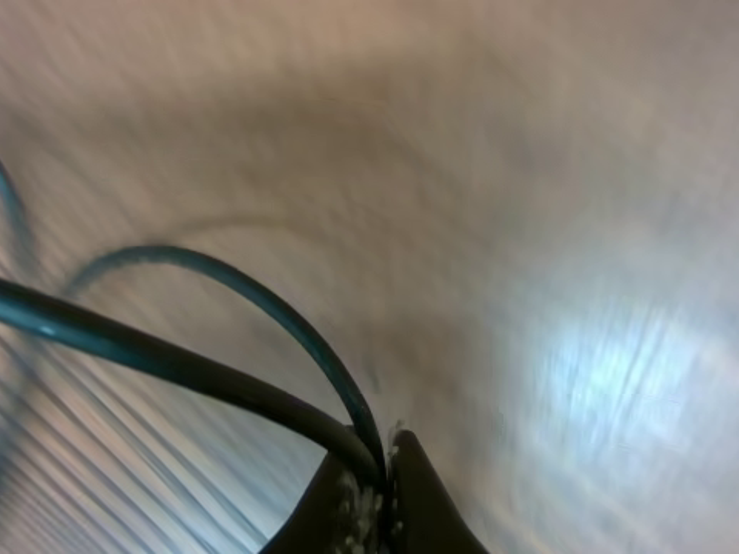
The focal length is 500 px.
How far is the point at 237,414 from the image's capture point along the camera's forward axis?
141 mm

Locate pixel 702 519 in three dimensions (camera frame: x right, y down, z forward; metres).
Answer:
(0.086, 0.063, 0.125)

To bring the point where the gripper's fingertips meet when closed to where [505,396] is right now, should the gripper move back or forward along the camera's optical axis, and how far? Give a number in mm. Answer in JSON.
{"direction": "forward", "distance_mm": 37}

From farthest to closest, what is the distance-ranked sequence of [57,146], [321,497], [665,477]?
[57,146], [665,477], [321,497]

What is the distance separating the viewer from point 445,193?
5.28 inches

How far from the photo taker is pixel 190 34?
14.4cm

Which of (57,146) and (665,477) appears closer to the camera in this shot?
(665,477)

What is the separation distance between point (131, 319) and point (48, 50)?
0.08 m

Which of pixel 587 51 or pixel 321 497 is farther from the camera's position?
pixel 587 51

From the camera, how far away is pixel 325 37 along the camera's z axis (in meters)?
0.14

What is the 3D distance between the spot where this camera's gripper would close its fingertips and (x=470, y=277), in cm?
5.6

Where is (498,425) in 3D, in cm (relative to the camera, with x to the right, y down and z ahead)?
(3.4, 4.0, 13.2)

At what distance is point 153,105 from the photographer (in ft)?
0.47

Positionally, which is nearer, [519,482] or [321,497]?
[321,497]

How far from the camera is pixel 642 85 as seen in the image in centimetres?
12.8

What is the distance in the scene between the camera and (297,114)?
0.14 metres

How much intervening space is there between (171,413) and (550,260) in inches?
4.46

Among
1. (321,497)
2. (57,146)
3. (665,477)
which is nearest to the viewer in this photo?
(321,497)

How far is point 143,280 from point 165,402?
0.115 ft

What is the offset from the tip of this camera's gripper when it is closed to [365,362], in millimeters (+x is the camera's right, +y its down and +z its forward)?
(-3, -11, 41)

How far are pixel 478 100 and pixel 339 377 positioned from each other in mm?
84

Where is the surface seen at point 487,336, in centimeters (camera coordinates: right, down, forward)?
(3.1, 1.6, 13.2)

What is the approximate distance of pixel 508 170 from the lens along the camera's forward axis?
0.13 m

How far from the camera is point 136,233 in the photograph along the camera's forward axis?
0.476ft

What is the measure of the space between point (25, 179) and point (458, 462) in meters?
0.15

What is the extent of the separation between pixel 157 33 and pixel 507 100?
0.10 m

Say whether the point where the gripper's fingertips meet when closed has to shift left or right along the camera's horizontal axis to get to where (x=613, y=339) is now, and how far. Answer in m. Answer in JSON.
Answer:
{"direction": "right", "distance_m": 0.061}
